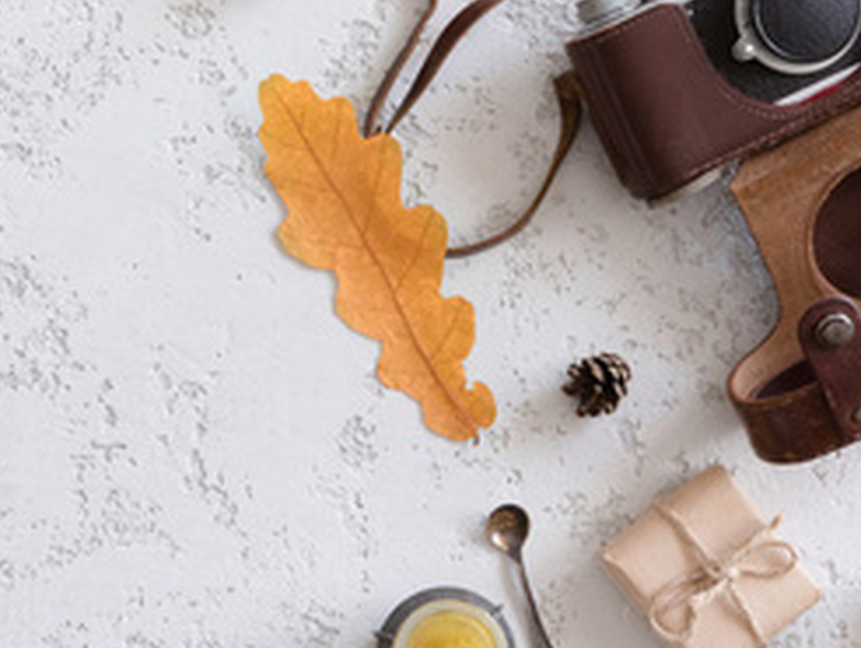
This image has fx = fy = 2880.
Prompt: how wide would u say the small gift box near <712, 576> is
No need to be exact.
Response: 6 centimetres.

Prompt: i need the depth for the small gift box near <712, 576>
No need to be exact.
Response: 105 centimetres.

